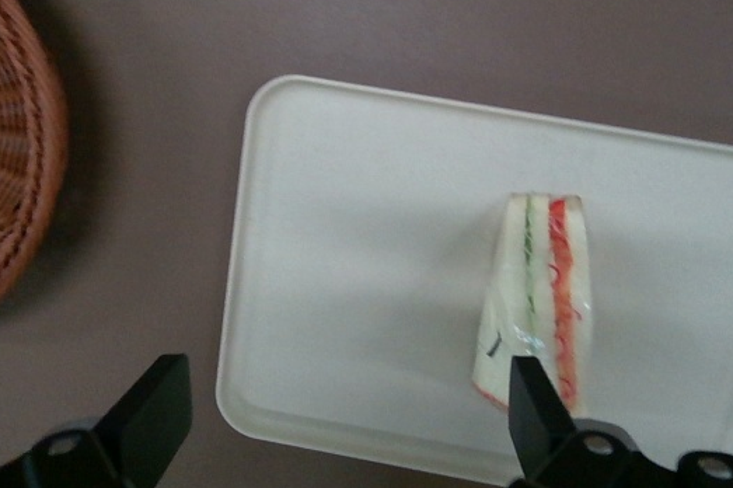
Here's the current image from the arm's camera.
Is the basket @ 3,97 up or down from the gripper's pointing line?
up
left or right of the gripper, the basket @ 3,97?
left
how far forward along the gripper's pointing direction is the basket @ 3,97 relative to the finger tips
approximately 225 millimeters
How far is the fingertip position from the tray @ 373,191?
approximately 218 millimeters
